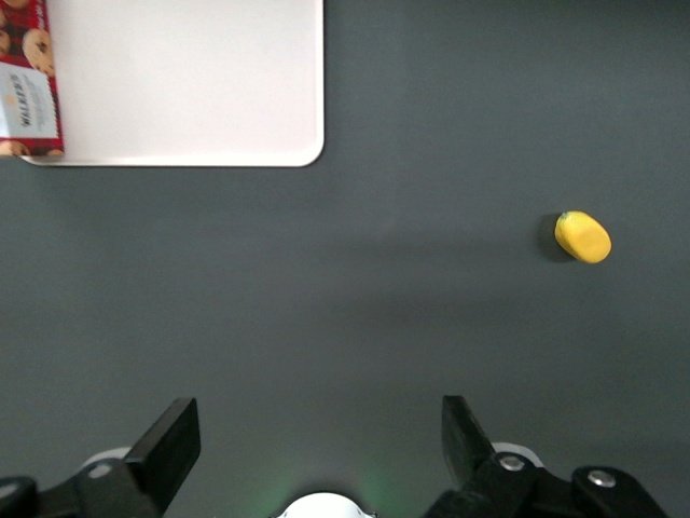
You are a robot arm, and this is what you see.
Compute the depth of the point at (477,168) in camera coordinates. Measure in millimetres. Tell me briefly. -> The camera is separated from the point at (477,168) by 539 millimetres.
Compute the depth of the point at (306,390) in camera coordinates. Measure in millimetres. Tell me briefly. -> The camera is separated from the point at (306,390) by 623 millimetres.
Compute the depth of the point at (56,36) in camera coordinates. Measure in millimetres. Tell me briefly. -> The camera is separated from the point at (56,36) by 488 millimetres.
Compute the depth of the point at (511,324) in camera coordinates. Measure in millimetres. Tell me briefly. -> The camera is separated from the point at (511,324) by 599 millimetres.
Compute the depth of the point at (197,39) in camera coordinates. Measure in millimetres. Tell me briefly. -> The camera is separated from the point at (197,39) by 499 millimetres.
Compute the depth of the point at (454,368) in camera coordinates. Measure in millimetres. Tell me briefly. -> The camera is separated from the point at (454,368) by 616 millimetres.
